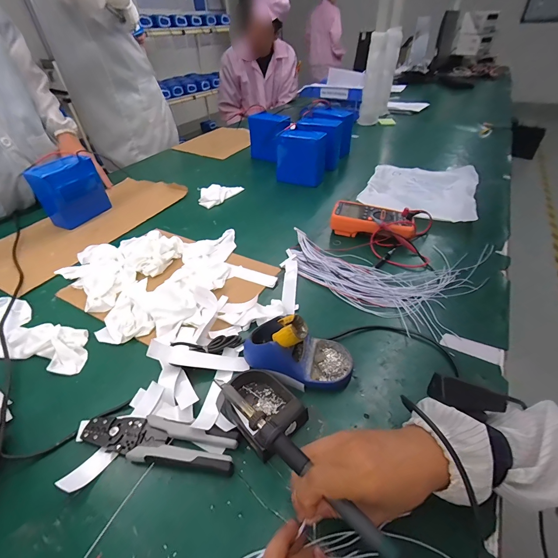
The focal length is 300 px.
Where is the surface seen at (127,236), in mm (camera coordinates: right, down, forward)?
(-385, -107, 763)

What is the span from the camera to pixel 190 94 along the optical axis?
229.5 centimetres

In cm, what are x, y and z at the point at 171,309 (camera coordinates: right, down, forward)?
(-18.2, 5.2, 50.9)

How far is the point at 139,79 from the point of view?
1069mm

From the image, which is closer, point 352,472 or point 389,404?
point 352,472

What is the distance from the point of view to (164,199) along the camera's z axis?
2.807 ft

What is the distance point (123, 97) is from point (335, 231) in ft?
3.06

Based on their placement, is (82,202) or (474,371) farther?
(82,202)

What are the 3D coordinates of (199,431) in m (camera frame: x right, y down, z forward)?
(-0.096, 0.185, 0.364)

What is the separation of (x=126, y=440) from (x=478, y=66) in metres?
2.69

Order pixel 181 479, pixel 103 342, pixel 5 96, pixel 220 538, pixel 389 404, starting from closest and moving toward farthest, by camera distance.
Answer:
1. pixel 220 538
2. pixel 181 479
3. pixel 389 404
4. pixel 103 342
5. pixel 5 96

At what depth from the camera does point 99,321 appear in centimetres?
53.0

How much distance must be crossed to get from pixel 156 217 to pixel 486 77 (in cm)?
222.2

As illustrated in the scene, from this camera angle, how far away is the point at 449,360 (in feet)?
1.45

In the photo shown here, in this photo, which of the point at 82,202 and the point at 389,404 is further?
the point at 82,202

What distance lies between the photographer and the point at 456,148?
1.12 meters

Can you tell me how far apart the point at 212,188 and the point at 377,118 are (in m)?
0.87

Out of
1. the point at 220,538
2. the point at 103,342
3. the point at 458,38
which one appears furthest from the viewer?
the point at 458,38

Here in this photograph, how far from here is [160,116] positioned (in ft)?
3.92

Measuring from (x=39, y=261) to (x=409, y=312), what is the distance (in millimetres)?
774

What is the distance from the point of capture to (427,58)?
2005 millimetres

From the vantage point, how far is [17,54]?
78.8 centimetres

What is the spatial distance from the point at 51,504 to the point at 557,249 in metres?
2.31
